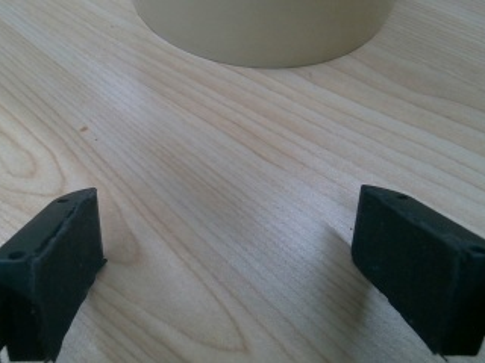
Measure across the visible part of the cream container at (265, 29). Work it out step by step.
Actual size ≈ 9.9 cm
Edges: (156, 34), (375, 34)
Apparent size = 375 - 156 = 219 px
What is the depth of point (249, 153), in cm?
12.1
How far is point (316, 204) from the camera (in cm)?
11.1
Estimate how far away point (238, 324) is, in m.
0.09
